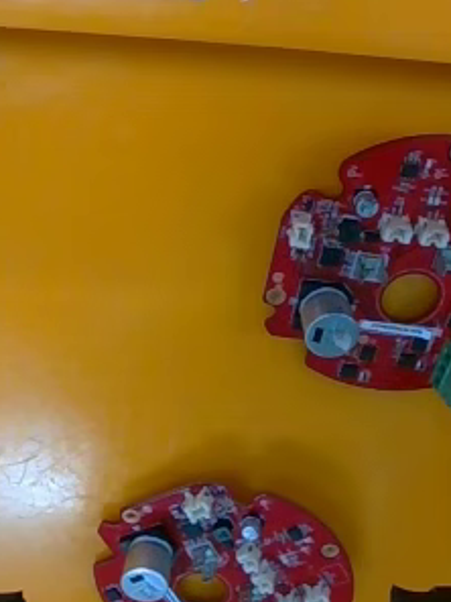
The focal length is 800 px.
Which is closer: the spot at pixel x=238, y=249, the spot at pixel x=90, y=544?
spot at pixel x=238, y=249

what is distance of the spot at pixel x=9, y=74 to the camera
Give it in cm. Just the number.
21.9

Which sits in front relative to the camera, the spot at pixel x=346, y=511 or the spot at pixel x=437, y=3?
spot at pixel x=437, y=3

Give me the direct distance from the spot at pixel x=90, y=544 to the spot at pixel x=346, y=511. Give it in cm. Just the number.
9.3

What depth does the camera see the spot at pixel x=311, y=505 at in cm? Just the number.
29.4

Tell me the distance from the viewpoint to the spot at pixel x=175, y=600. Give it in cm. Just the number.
28.6

